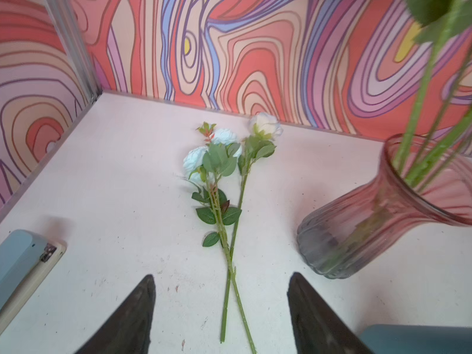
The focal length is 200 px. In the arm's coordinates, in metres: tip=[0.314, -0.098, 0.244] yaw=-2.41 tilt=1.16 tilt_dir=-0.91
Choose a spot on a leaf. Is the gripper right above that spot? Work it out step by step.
Leaf: pixel (205, 215)
Where the gripper would land: (194, 325)
Gap right in the image: about 0.009 m
Gap up in the image: about 0.148 m
Image right, in the arm's axes = (cos(yaw), sin(yaw)) = (cos(-2.41), sin(-2.41)) = (-0.744, -0.668)
Image up, in the arm's axes = (-sin(yaw), cos(yaw)) = (0.668, -0.744)
Move = gap right * image right + gap up * image up = 0.009 * (-0.744, -0.668) + 0.148 * (0.668, -0.744) = (0.092, -0.116) m
Goal = tip + move = (0.314, -0.098) + (0.092, -0.116) = (0.406, -0.214) m
Length of the move = sqrt(0.092^2 + (-0.116)^2) = 0.148 m
Lined up (within 0.02 m)? 0.148 >= 0.02, so no
